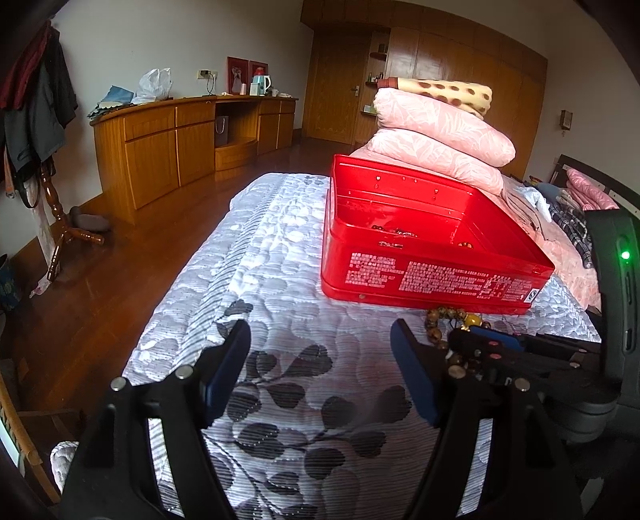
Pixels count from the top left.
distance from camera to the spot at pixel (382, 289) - 188 millimetres
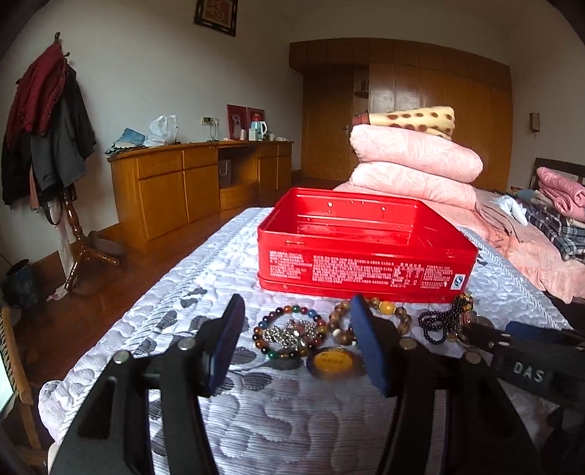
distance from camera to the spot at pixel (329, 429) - 106 millimetres
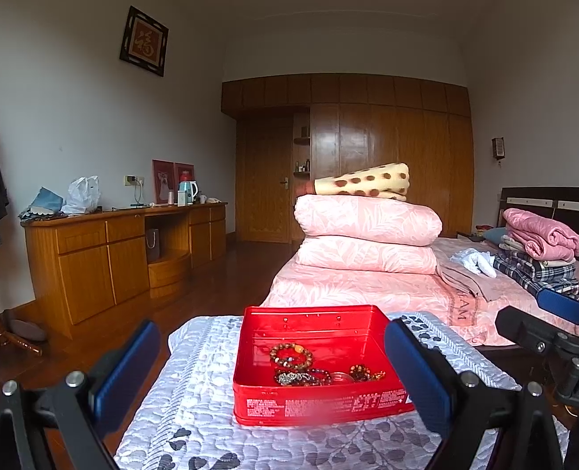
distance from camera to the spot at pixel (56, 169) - 1334 millimetres
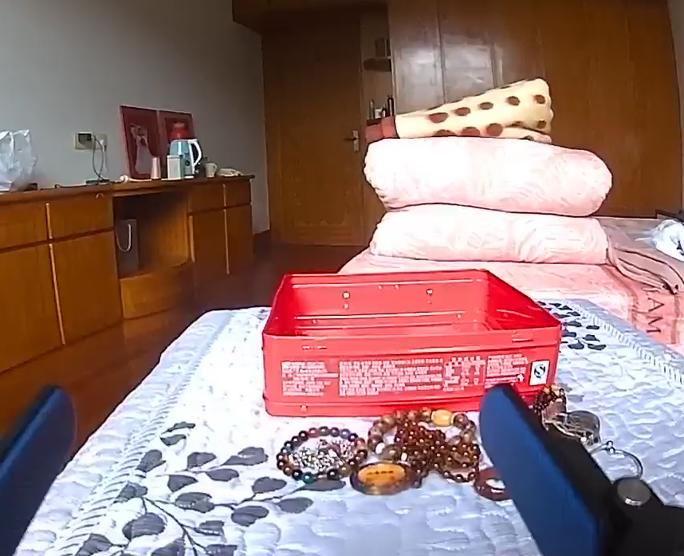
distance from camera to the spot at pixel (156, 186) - 2159 millimetres
